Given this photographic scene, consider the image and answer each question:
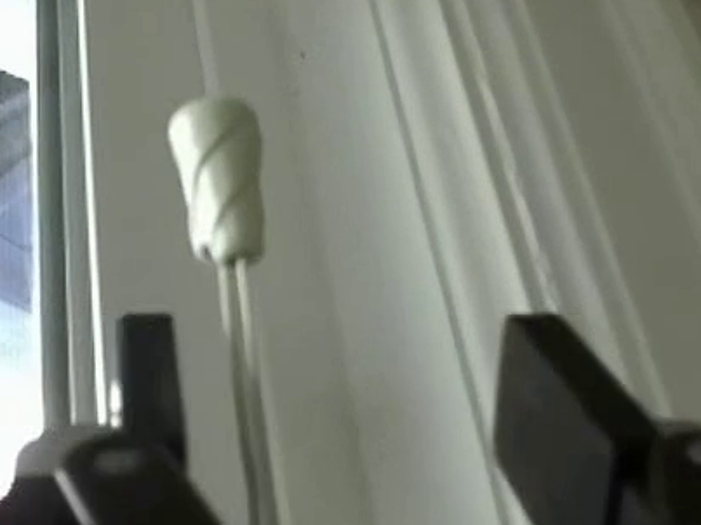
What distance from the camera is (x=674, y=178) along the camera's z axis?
30.2 centimetres

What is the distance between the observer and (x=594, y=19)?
32.4 centimetres

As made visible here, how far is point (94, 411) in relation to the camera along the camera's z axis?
217mm

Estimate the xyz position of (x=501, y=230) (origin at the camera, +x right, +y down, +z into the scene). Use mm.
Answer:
(28, -6, 251)

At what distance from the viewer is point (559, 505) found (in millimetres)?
156

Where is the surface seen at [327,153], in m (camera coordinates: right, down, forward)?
(-0.005, -0.024, 0.281)

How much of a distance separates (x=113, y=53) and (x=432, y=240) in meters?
0.08

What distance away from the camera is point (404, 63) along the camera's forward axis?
28.0 centimetres

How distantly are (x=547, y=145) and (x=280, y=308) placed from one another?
63 millimetres

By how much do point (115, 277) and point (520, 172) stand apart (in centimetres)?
8.3

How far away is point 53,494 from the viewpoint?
12.5 centimetres

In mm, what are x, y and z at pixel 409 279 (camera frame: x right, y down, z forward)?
(11, 3, 254)

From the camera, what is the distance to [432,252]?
25.4cm

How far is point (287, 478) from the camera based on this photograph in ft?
0.77

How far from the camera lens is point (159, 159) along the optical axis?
0.26 m
